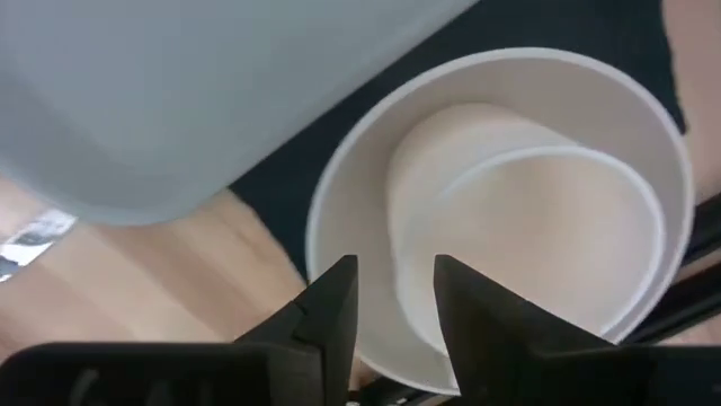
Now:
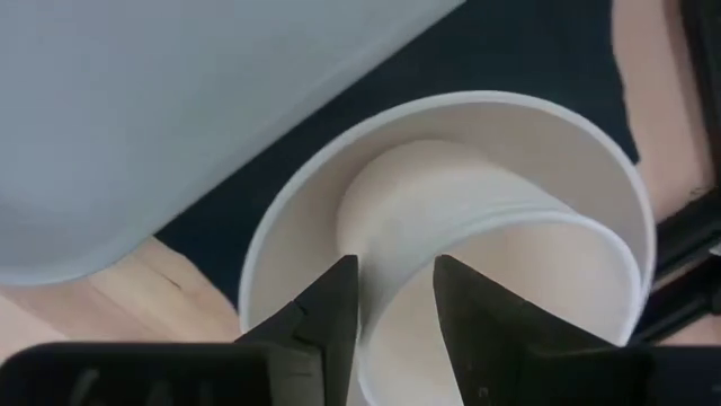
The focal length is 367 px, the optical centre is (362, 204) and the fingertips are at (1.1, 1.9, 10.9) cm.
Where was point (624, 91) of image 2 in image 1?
[673, 59]
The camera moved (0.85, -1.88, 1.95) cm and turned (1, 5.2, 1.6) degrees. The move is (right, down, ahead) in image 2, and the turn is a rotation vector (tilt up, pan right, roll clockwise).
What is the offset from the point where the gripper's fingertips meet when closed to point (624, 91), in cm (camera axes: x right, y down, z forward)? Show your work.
Match in image 1: (673, 59)
Lens distortion: small
Without the rotation = (673, 59) rotated by (-1, -5.2, -1.6) degrees = (614, 68)
Disparity in y = 68 - 91 = -23 px
Pixels from centre = 68 - 204 = -136 px
Depth = (focal length * move down - pixels from centre * move ahead) / disparity = (367 * (-1.88) - (-136) * 1.95) / (-23) = (-689.96 - (-265.2)) / (-23) = -424.76 / (-23) = 18.5 cm
Right of the camera ≈ 13.4 cm
Down from the camera ≈ -5.8 cm
Offset = (right, down, depth) - fingertips = (13.4, -5.8, 18.5) - (1.1, 1.9, 10.9) = (12.3, -7.7, 7.6) cm
Between the fingers? no
